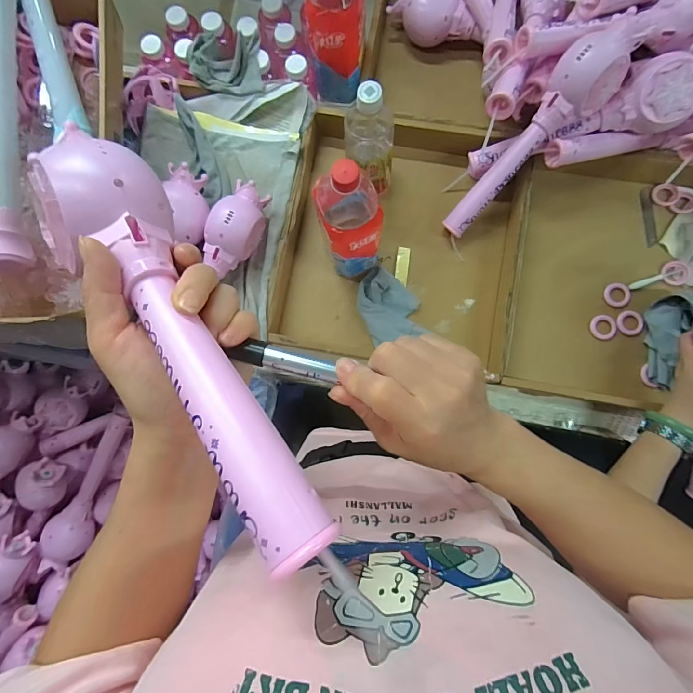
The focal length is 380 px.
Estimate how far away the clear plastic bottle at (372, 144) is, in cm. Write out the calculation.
Edge pixels: (377, 81), (377, 192)
Actual size ≈ 15.7 cm
Apparent size = 192 − 81 = 111 px
Depth = focal length × actual size ÷ apparent size = 380 × 15.7 ÷ 111 = 53.7 cm
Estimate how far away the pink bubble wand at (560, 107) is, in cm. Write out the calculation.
Edge pixels: (629, 27), (449, 234)
Actual size ≈ 38.1 cm
Apparent size = √((629 − 449)² + (234 − 27)²) = 274 px
Depth = focal length × actual size ÷ apparent size = 380 × 38.1 ÷ 274 = 52.8 cm
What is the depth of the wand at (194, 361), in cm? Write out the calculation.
Edge pixels: (65, 126), (291, 573)
Actual size ≈ 26.6 cm
Apparent size = √((291 − 65)² + (573 − 126)²) = 501 px
Depth = focal length × actual size ÷ apparent size = 380 × 26.6 ÷ 501 = 20.2 cm
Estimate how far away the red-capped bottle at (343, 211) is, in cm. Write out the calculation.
Edge pixels: (334, 162), (371, 268)
Actual size ≈ 15.1 cm
Apparent size = √((371 − 334)² + (268 − 162)²) = 112 px
Depth = focal length × actual size ÷ apparent size = 380 × 15.1 ÷ 112 = 51.2 cm
